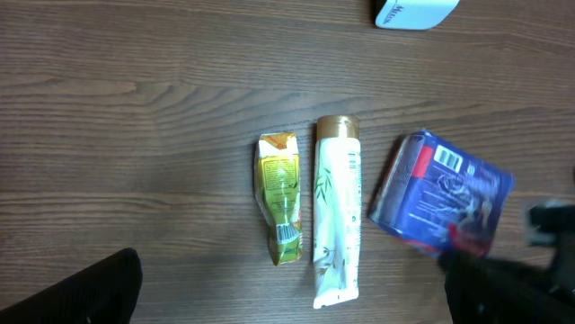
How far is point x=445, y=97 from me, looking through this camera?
Around 38.7 centimetres.
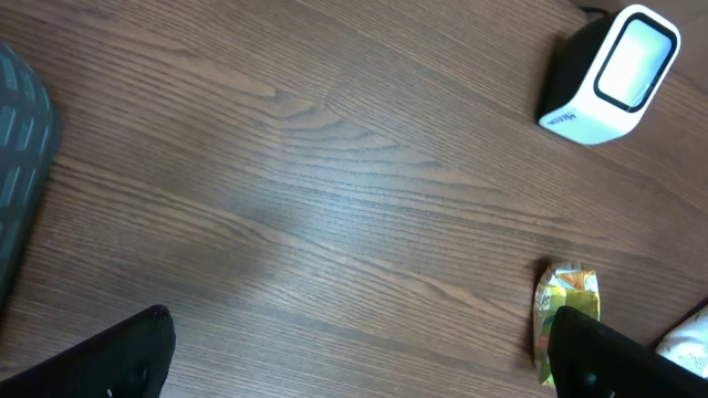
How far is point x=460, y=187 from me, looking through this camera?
Around 39.3 centimetres.
